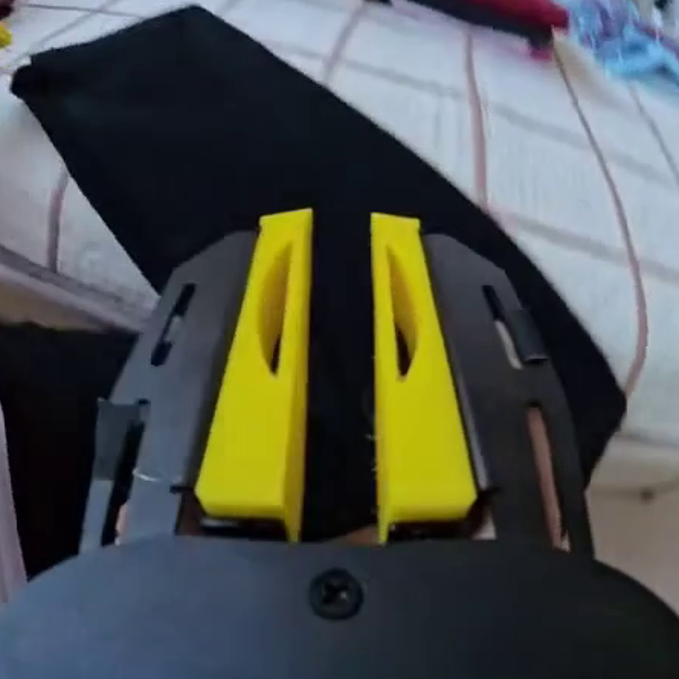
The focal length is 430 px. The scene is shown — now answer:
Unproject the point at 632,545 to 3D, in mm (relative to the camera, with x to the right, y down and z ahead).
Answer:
(711, 534, 853)

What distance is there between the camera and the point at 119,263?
1.107 feet

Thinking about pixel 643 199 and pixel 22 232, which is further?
pixel 643 199

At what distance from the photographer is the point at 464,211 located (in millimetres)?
356

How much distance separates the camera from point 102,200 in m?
0.312

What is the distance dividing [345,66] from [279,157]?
208 mm

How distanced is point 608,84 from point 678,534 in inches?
44.21

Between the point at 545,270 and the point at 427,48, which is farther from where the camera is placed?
the point at 427,48

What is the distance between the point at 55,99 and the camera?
1.018ft

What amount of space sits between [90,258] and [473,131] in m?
0.419

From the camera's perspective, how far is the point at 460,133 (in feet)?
1.379

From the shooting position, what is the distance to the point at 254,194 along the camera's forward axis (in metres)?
0.329

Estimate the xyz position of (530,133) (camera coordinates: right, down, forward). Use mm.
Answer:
(239, -250, 457)

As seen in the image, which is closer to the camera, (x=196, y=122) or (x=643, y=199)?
(x=196, y=122)

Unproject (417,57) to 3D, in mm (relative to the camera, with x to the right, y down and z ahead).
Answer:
(107, -383, 496)

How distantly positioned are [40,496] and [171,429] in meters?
0.241

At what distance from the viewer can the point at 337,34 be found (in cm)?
49.0

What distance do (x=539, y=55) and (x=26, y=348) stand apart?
81.9cm

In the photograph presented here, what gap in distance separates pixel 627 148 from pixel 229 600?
0.714 m

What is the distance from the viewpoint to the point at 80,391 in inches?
10.46

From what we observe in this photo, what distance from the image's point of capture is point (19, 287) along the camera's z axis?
382 millimetres
